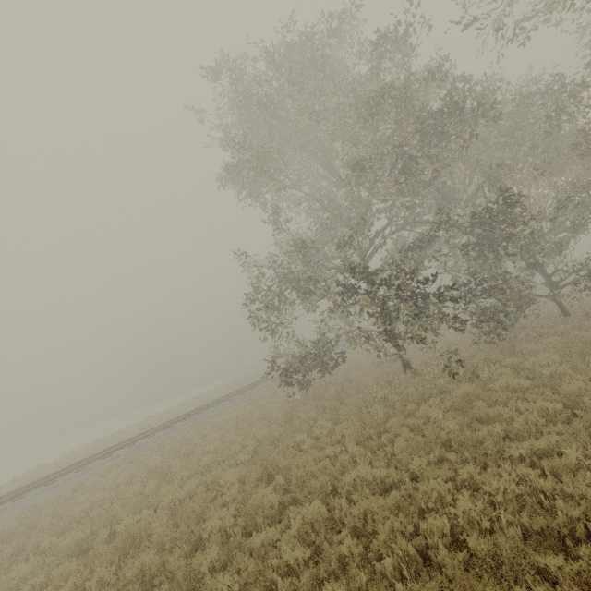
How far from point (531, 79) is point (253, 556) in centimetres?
1638

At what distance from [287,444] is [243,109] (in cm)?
1348

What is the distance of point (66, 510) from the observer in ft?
35.7

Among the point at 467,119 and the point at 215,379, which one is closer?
the point at 467,119

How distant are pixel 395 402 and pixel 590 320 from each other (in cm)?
943

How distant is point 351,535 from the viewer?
17.9 feet

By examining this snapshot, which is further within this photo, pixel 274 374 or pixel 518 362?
pixel 274 374

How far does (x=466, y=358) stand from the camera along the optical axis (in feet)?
43.5

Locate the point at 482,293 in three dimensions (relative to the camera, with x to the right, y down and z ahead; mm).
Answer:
(7327, -90, 11578)

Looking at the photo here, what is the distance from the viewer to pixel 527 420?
274 inches

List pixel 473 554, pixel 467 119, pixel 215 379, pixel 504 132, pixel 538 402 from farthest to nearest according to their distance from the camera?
pixel 215 379 > pixel 504 132 > pixel 467 119 > pixel 538 402 > pixel 473 554

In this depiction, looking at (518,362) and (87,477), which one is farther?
(87,477)

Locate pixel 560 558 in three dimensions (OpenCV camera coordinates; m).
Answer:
(3.23, 3.21, 3.61)

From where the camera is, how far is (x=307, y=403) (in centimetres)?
1551

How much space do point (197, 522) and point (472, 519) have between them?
6.38 metres

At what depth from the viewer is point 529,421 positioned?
6547mm

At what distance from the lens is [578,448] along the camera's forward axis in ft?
17.6

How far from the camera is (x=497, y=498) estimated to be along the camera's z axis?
15.1 feet

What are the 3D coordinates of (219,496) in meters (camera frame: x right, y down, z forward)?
(-2.09, 5.52, 8.12)

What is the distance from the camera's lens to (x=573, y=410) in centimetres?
673

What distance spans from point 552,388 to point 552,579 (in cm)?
681

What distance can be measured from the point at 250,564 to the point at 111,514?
7202mm

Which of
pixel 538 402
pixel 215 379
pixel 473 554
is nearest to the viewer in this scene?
pixel 473 554
